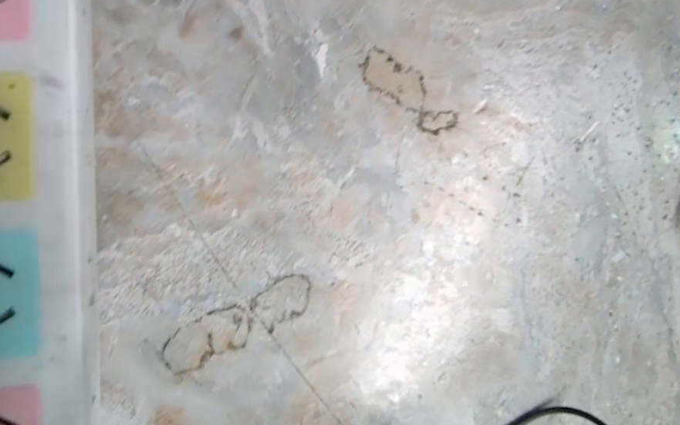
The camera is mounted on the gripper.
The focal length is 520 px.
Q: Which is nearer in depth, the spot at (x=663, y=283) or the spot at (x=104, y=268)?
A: the spot at (x=104, y=268)
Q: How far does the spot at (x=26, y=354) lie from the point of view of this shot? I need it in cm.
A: 14.2 centimeters
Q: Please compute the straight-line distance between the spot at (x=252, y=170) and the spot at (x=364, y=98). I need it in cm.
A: 5.0 centimeters
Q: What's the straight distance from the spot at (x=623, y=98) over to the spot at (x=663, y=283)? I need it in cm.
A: 7.7 centimeters
